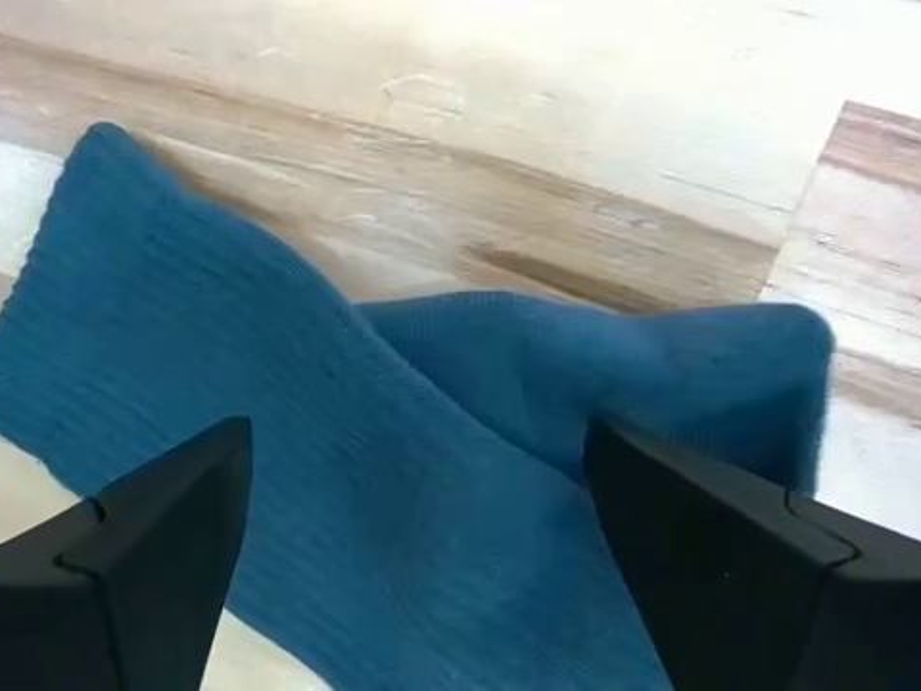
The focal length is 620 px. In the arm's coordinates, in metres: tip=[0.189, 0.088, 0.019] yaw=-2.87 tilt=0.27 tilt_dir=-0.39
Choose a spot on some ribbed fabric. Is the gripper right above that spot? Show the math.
Ribbed fabric: at (426, 578)
Going straight down, the gripper lands at: (444, 420)
Offset right in the image ~ -0.002 m
Offset up in the image ~ -0.035 m
Image right, in the arm's axes = (cos(yaw), sin(yaw)) = (cos(-2.87), sin(-2.87)) = (-0.963, -0.268)
Image up, in the arm's axes = (-sin(yaw), cos(yaw)) = (0.268, -0.963)
Move = offset right * image right + offset up * image up = -0.002 * (-0.963, -0.268) + (-0.035) * (0.268, -0.963) = (-0.007, 0.034) m
Goal = tip + move = (0.189, 0.088) + (-0.007, 0.034) = (0.182, 0.122) m
Length of the move = sqrt((-0.007)**2 + 0.034**2) = 0.035 m
Lined up (within 0.02 m)? 0.035 >= 0.02, so no
